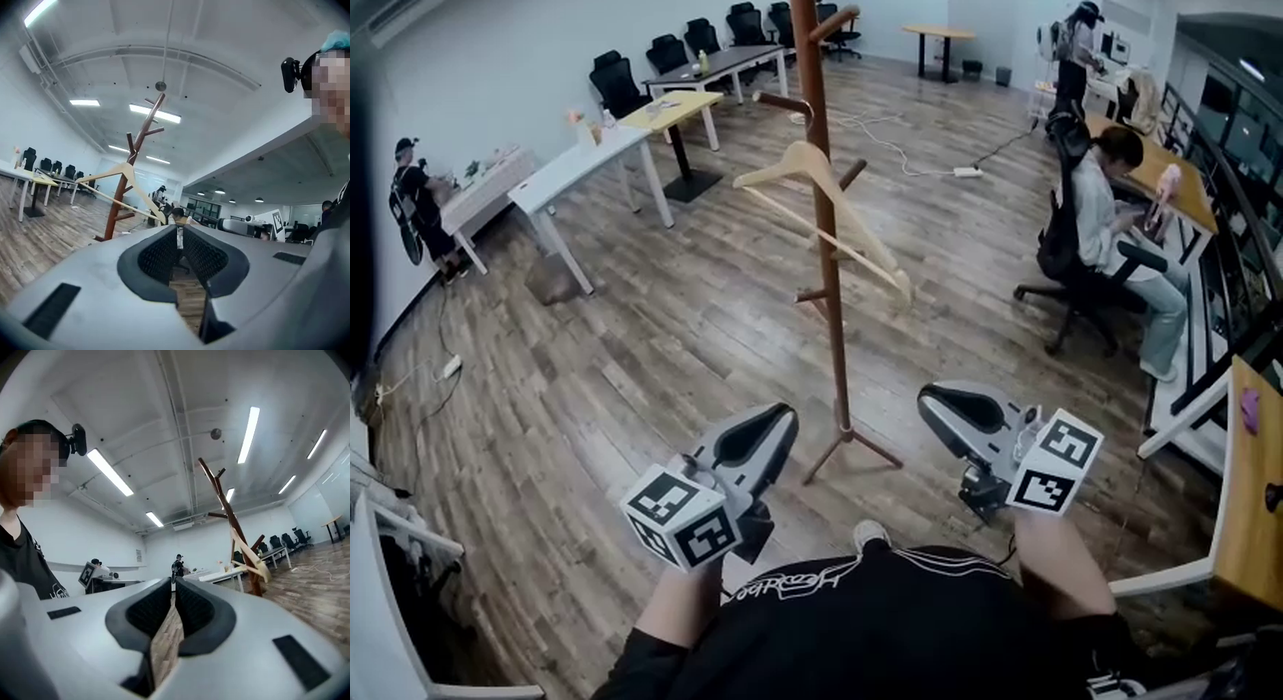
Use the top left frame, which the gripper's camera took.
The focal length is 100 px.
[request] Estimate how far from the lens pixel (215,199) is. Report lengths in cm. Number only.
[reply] 570.2
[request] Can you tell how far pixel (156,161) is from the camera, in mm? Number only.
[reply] 5593
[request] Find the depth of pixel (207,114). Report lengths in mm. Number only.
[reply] 2518
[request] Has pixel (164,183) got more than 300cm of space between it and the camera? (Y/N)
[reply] Y.
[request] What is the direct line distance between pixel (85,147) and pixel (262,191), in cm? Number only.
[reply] 1023.1
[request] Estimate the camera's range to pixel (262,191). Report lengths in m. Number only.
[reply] 5.237
